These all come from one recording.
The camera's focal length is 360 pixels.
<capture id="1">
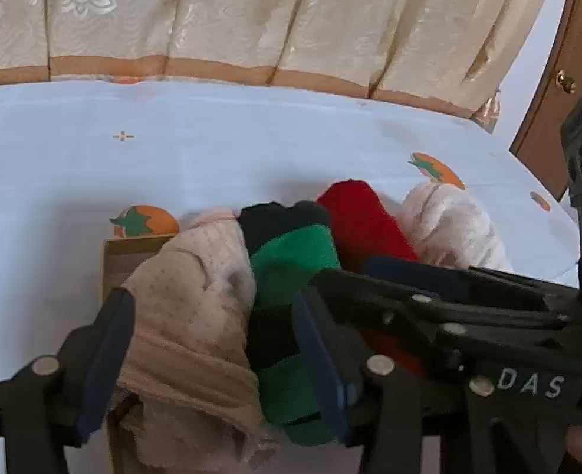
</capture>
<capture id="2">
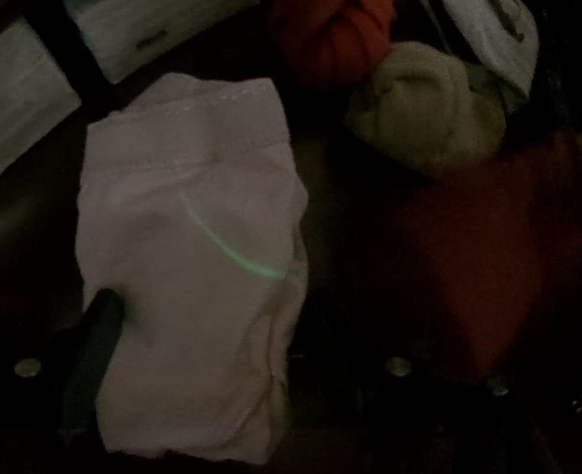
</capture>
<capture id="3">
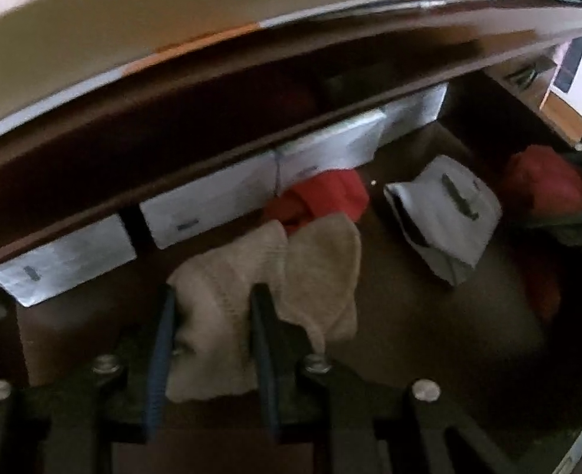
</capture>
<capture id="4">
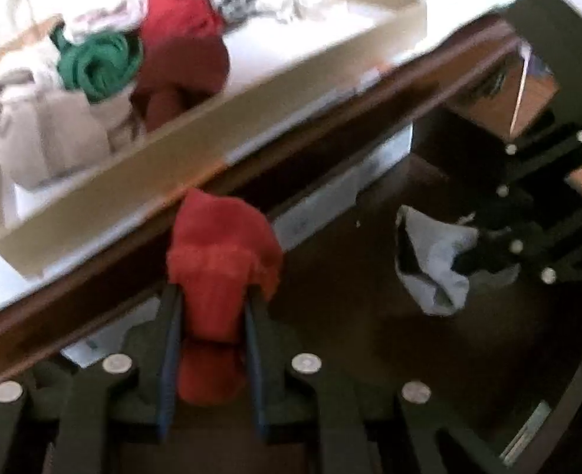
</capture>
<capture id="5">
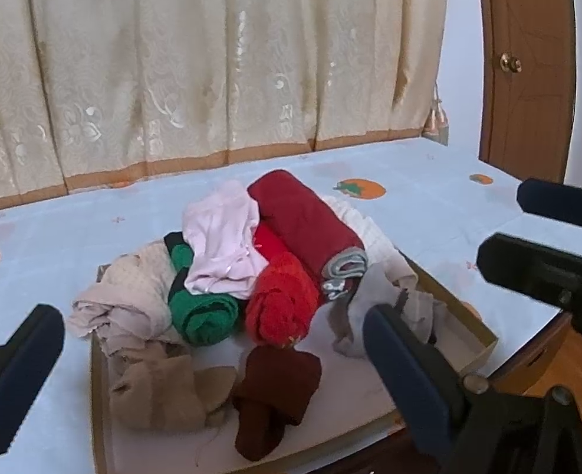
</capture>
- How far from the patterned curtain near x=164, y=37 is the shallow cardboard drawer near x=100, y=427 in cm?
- That's roughly 56.9 cm.
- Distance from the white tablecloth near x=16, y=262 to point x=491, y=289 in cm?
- They're about 59.7 cm apart.
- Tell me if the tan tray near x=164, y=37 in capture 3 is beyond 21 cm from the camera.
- No
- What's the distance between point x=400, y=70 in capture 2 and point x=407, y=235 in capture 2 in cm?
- Straight line: 6.6 cm.
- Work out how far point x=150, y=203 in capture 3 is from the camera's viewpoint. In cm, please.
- Roughly 19.6 cm from the viewpoint.
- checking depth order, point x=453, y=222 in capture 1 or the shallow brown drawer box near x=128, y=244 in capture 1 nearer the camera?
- Looks like the shallow brown drawer box near x=128, y=244 in capture 1.
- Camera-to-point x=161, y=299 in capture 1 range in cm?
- Looks like 14.6 cm.
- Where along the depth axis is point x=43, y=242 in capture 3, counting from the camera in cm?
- About 11.9 cm from the camera.
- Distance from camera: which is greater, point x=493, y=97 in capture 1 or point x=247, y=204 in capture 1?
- I think point x=493, y=97 in capture 1.
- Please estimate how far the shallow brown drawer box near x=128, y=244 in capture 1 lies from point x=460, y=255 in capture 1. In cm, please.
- Roughly 22.9 cm.
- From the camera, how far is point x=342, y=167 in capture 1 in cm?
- It's 39.0 cm away.
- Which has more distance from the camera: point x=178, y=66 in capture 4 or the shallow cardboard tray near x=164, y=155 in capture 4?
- point x=178, y=66 in capture 4
